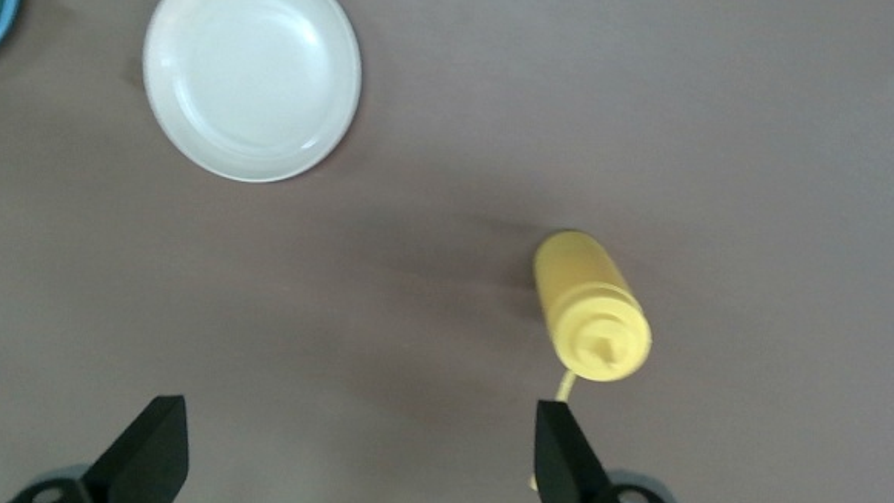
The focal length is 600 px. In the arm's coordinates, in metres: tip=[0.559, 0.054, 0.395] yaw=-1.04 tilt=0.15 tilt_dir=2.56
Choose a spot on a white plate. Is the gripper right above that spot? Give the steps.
White plate: pixel (253, 57)
Where the gripper would land: (446, 184)
Offset right in the picture ≈ -0.178 m
Offset up in the picture ≈ 0.118 m
Picture right, in the arm's axes = (cos(yaw), sin(yaw)) = (cos(-1.04), sin(-1.04)) = (0.506, -0.862)
Picture up, in the arm's axes = (-sin(yaw), cos(yaw)) = (0.862, 0.506)
Move = offset right · picture right + offset up · picture up = -0.178 · (0.506, -0.862) + 0.118 · (0.862, 0.506) = (0.012, 0.213) m
New position = tip + move = (0.559, 0.054) + (0.012, 0.213) = (0.571, 0.267) m
Distance to move = √(0.012² + 0.213²) = 0.213 m
Lined up (within 0.02 m)? 0.213 ≥ 0.02, so no
